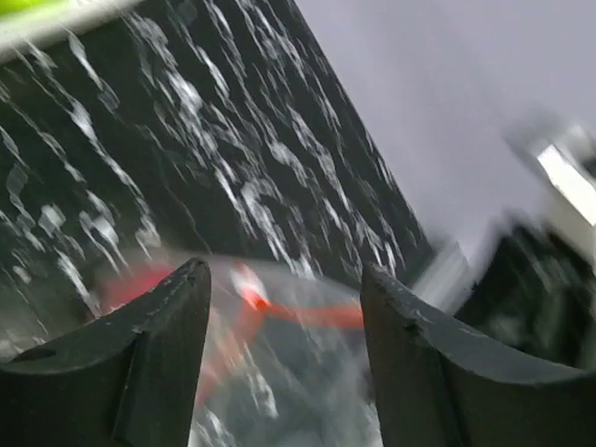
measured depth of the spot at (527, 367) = 0.069 m.
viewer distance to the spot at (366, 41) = 0.700 m.
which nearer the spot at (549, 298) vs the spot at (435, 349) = The spot at (435, 349).
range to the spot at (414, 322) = 0.094 m.
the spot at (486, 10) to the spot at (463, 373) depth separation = 0.520 m.
